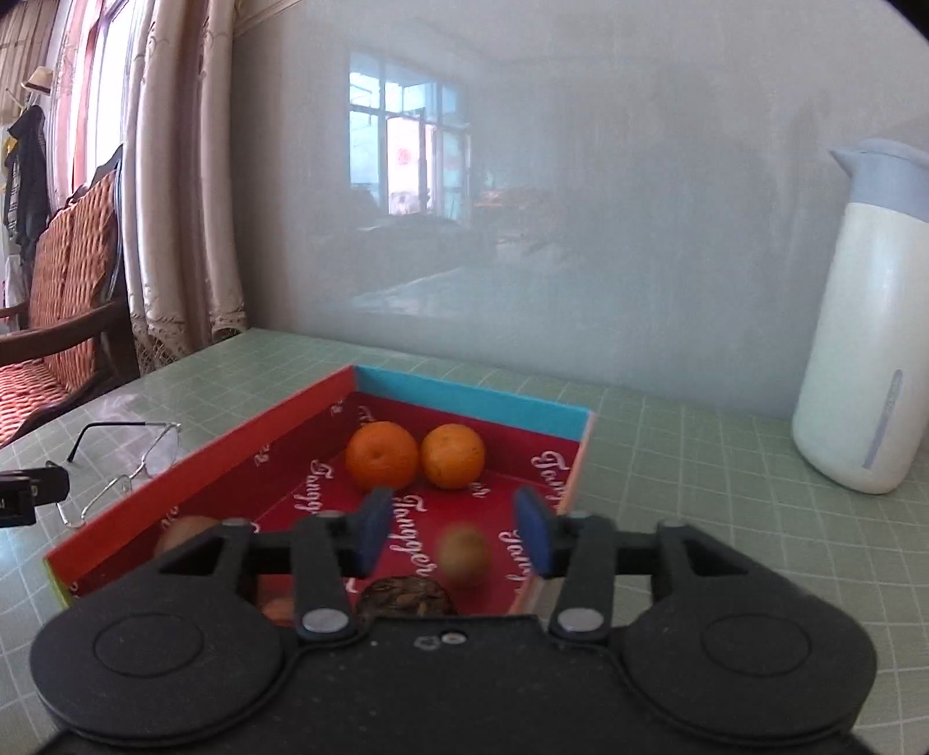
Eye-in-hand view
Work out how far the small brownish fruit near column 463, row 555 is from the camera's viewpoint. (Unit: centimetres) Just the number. 19.0
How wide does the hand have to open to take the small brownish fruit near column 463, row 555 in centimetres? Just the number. 2.7
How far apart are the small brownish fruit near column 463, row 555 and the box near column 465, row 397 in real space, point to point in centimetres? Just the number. 11.0
